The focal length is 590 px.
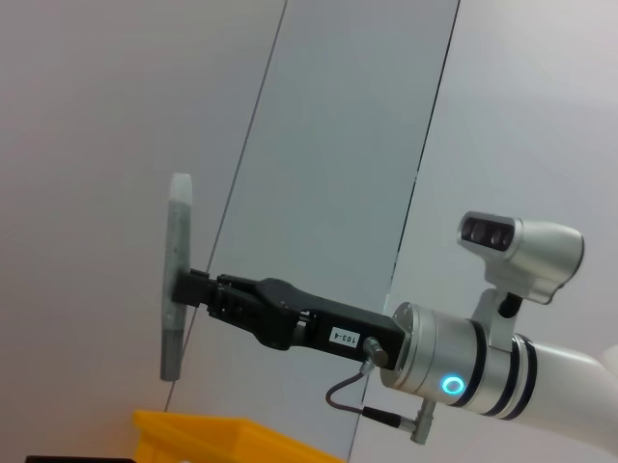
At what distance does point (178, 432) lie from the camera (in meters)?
0.46

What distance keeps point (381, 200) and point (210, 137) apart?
1.183 feet

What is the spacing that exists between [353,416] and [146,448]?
45.7cm

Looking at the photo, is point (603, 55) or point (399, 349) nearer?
point (399, 349)

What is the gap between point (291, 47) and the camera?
65.9cm

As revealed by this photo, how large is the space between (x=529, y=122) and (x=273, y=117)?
447 mm

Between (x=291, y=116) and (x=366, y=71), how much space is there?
0.18m

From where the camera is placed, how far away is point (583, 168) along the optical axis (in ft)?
2.74

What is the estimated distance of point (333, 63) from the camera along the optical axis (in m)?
0.73

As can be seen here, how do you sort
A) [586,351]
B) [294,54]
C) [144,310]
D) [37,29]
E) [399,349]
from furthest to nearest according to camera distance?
[586,351] → [294,54] → [144,310] → [37,29] → [399,349]

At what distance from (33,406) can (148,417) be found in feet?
0.28

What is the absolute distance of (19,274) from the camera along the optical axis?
436mm

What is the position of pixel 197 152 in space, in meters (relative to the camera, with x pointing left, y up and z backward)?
(0.100, 0.078, -0.561)

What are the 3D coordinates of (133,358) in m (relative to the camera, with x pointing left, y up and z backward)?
(0.150, -0.111, -0.528)

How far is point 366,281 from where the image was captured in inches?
33.76

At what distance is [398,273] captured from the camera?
0.92 meters

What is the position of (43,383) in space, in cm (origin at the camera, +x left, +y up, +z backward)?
(20.0, -11.6, -46.1)

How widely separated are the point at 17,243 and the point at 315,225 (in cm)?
37.5

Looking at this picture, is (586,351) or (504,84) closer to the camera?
(586,351)

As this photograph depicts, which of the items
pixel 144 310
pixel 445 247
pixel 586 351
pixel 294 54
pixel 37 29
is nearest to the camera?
pixel 37 29

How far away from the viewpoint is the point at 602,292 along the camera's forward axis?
784 millimetres

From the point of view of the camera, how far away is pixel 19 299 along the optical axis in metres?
0.44

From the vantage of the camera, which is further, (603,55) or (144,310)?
(603,55)
